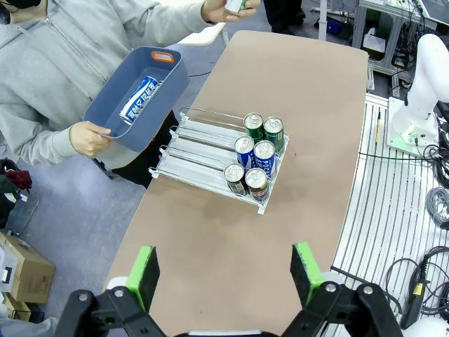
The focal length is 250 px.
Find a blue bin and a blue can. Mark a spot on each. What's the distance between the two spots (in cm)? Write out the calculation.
Blue bin: pixel (161, 63), depth ≈ 68.5 cm
Blue can: pixel (264, 149), depth ≈ 60.4 cm
Offset in the image plane ≈ 38.6 cm
Depth offset = 68.5 - 60.4 = 8.1 cm
Total distance = √(offset in the image plane² + depth offset²) = √(38.6² + 8.1²) = 39.4 cm
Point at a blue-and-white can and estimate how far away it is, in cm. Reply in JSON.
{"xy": [136, 103], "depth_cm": 64.0}
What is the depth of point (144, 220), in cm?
74.7
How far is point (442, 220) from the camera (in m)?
0.641
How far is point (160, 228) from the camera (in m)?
0.725
